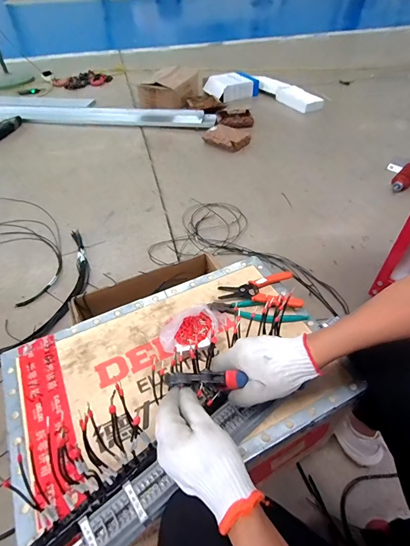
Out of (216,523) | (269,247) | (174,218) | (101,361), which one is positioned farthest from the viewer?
(174,218)

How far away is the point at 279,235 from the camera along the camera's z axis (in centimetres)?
137.0

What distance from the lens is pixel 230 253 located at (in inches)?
51.18

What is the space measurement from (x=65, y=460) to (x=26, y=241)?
45.96 inches

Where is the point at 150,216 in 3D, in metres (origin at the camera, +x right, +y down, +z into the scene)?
(-0.251, -0.256, 1.478)

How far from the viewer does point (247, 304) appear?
594mm

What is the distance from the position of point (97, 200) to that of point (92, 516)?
143.3 centimetres

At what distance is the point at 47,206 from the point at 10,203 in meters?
0.17

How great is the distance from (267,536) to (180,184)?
60.37 inches

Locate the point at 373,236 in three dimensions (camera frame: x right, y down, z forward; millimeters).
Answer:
(722, -155, 1395)

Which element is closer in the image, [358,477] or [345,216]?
[358,477]

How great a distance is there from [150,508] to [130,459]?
0.06m

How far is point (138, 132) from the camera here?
216.3cm

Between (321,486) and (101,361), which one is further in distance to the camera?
(321,486)

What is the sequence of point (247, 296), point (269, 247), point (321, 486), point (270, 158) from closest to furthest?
point (247, 296), point (321, 486), point (269, 247), point (270, 158)

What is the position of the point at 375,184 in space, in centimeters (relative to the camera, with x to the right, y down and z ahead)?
(90.2, -47.0, 171.7)

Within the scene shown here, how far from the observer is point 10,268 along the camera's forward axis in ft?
4.13

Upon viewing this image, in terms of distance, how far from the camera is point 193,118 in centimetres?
228.6

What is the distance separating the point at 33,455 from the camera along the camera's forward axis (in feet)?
1.41

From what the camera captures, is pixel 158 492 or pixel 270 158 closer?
pixel 158 492

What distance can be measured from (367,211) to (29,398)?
1571mm

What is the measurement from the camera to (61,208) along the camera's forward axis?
1547 mm

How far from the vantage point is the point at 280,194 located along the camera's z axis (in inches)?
63.73
